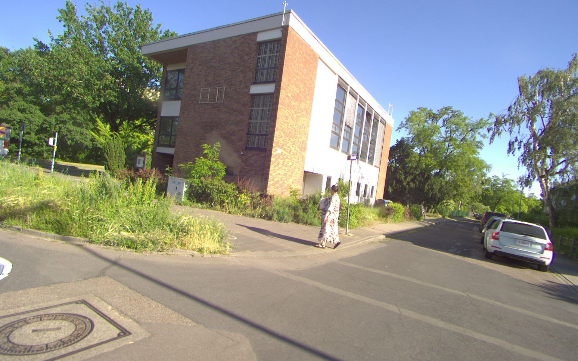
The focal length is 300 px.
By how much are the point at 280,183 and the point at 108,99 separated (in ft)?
57.2

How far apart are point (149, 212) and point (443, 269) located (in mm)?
7141

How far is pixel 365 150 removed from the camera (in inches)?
1121

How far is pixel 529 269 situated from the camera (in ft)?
32.4

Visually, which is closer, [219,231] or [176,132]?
[219,231]

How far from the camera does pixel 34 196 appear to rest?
7.40 meters

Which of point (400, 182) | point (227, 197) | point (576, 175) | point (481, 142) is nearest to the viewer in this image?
point (227, 197)

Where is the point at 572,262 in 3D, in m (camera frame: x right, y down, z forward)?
(11.90, 3.01, 12.55)

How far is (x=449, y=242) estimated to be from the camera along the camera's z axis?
14069 mm

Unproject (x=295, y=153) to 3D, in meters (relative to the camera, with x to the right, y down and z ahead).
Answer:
(0.30, -1.98, 17.59)

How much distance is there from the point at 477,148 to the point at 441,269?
178 feet

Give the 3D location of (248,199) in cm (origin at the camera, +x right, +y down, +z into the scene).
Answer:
(-171, 43, 1210)

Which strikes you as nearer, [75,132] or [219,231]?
[219,231]

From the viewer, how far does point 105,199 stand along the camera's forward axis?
6039mm

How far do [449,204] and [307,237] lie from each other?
4961 centimetres

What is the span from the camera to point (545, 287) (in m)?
7.45

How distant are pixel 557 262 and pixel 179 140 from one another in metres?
20.8

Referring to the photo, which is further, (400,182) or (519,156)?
(400,182)

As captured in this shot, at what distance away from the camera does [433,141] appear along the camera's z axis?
46862 millimetres

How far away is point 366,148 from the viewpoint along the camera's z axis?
94.4ft

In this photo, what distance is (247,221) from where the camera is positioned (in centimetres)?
1052

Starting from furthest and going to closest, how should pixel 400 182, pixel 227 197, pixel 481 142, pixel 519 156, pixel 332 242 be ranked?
1. pixel 481 142
2. pixel 400 182
3. pixel 519 156
4. pixel 227 197
5. pixel 332 242

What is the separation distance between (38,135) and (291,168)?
169ft
